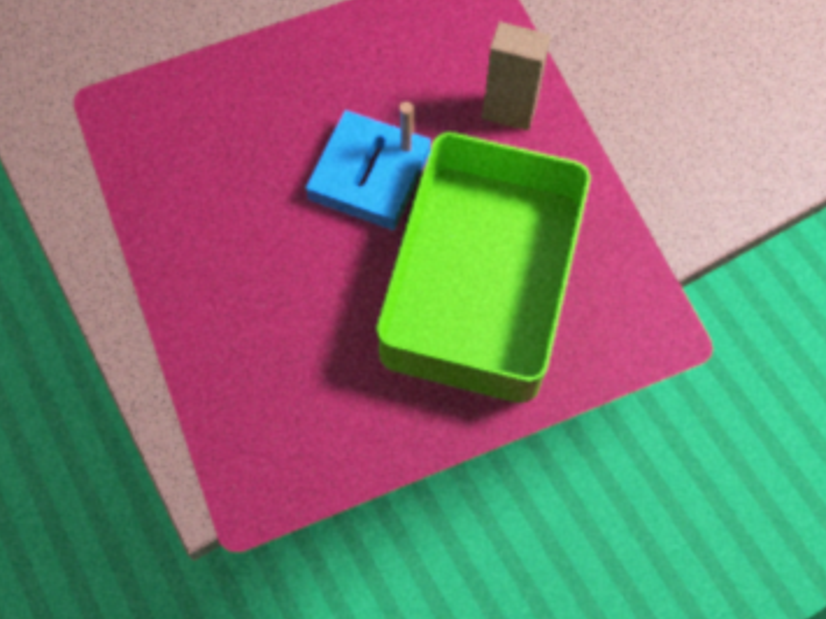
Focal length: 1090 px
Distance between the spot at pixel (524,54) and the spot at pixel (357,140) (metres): 0.156 m
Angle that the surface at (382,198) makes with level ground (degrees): 1°
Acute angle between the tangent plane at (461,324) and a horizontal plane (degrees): 0°
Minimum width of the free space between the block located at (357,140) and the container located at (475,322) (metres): 0.010 m
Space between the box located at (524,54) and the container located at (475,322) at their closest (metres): 0.051 m
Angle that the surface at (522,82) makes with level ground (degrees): 90°
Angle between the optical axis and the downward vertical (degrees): 22°
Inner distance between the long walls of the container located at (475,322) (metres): 0.121 m
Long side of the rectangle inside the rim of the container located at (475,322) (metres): 0.179 m
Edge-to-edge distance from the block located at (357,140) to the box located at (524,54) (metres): 0.054 m
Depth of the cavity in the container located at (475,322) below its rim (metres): 0.053 m
